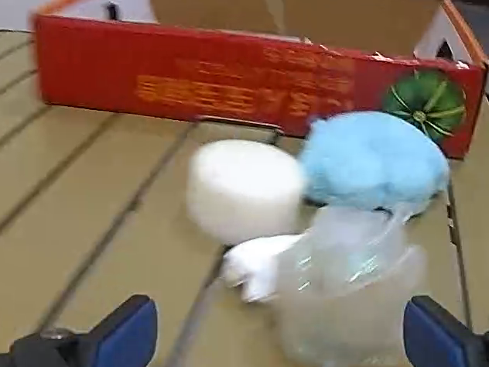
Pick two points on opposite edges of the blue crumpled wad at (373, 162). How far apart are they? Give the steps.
Physical size ≈ 8.7 cm
Opposite edges: (301, 151), (448, 174)
Size in pixels = sqrt((448 - 301)^2 + (174 - 151)^2) = 149 px
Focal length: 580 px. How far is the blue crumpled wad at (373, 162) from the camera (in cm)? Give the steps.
Depth = focal length * physical size / size in pixels = 580 * 8.7 / 149 = 33.9 cm
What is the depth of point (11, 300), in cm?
23.3
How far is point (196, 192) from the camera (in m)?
0.29
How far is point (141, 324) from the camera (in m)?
0.13
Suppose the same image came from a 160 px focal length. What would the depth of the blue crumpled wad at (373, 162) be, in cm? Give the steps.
Depth = focal length * physical size / size in pixels = 160 * 8.7 / 149 = 9.3 cm
